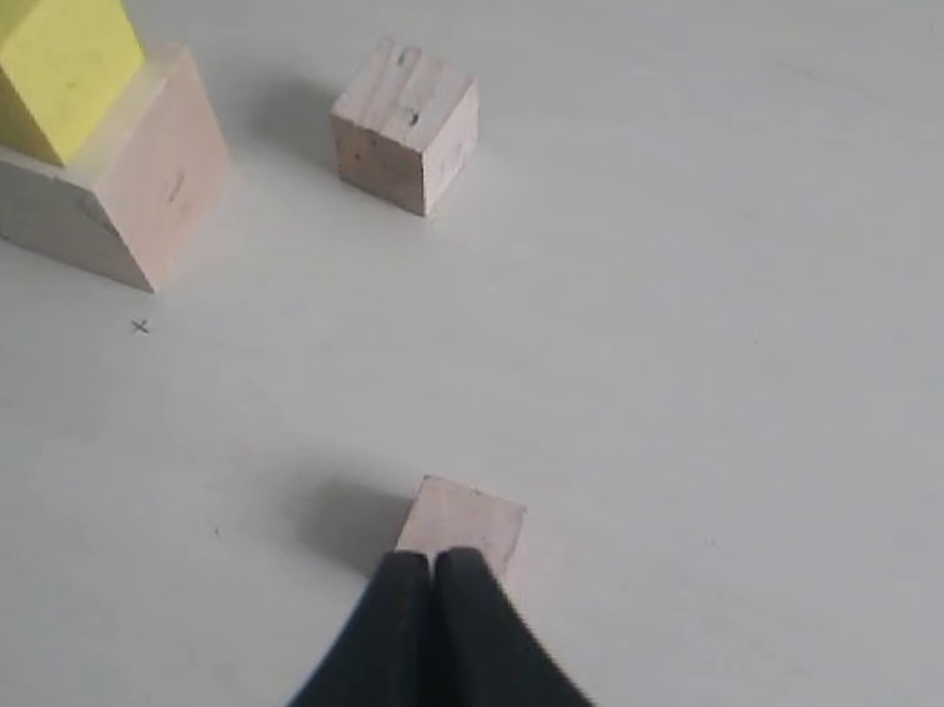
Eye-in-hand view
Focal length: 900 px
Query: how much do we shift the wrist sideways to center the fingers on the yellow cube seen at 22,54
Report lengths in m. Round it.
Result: 0.13 meters to the left
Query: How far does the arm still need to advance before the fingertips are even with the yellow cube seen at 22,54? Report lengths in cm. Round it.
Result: 23 centimeters
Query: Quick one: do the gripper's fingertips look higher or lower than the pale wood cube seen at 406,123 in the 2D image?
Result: lower
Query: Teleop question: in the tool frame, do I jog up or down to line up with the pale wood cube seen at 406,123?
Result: up
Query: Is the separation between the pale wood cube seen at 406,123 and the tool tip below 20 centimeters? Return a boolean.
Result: false
